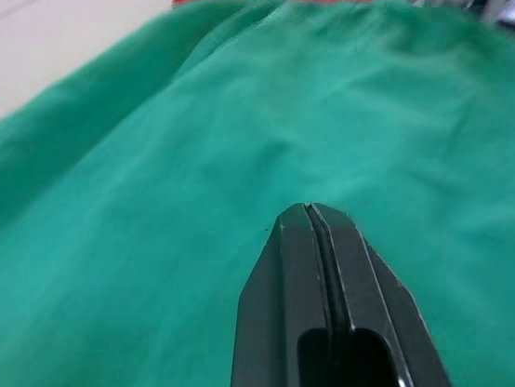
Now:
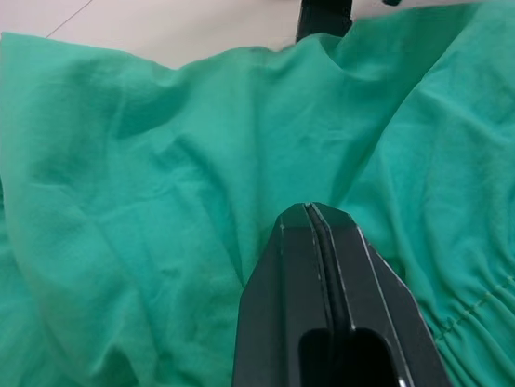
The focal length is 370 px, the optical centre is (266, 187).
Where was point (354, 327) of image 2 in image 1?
on the gripper
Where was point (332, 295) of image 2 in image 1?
on the gripper
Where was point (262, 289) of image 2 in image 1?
on the gripper
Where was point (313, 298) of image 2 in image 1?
on the gripper
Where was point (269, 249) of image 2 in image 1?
on the gripper
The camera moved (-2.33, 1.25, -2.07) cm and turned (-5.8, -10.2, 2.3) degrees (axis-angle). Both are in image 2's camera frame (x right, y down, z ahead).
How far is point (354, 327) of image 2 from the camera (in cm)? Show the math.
Same point in image 1: it moves with the camera, so can't triangulate
Depth ≈ 5.8 cm
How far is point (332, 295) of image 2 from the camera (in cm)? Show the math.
Same point in image 1: it moves with the camera, so can't triangulate
Depth ≈ 6.3 cm
